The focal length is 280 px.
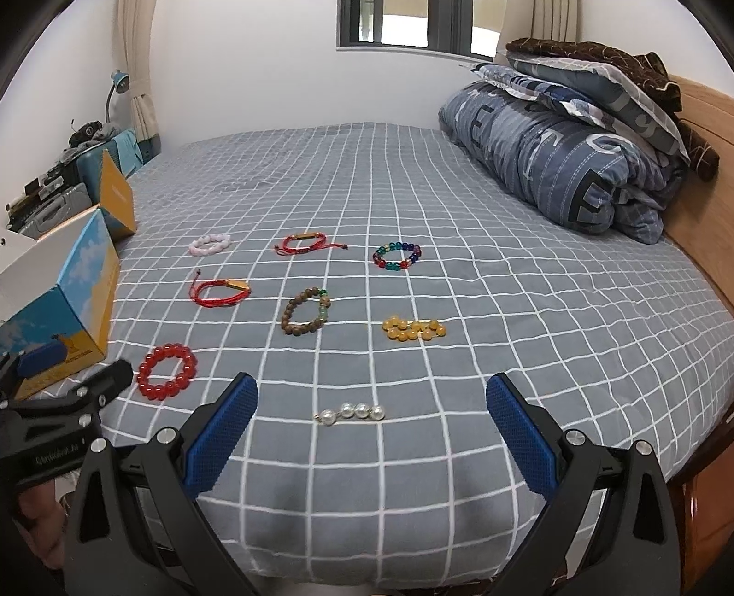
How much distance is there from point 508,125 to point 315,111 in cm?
83.6

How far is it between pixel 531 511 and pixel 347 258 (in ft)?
1.142

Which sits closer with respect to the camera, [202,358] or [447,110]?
[202,358]

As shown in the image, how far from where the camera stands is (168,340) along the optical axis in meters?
0.256

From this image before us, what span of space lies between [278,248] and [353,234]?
4.60 inches

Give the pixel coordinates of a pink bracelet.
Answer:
(209, 243)

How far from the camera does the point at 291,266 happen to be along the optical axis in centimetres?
35.8

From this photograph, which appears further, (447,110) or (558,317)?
(447,110)

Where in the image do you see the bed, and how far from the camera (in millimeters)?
(506,293), 320 millimeters

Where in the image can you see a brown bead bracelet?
(306, 318)

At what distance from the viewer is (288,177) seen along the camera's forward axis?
710 millimetres

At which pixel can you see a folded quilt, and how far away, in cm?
(566,178), 42.6 cm

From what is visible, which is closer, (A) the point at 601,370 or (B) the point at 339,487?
(B) the point at 339,487

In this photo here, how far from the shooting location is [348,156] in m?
0.849

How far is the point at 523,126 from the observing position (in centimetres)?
53.4

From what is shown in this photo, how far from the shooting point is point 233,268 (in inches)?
13.85

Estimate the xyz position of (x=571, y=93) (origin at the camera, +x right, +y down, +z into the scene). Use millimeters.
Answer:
(437, -444, 367)

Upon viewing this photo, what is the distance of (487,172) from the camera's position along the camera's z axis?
79.7cm

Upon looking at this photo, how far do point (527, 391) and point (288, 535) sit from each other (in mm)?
227

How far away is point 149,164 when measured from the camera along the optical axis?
0.927m

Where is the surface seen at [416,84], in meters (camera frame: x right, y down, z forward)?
(0.207, -0.919, 0.955)
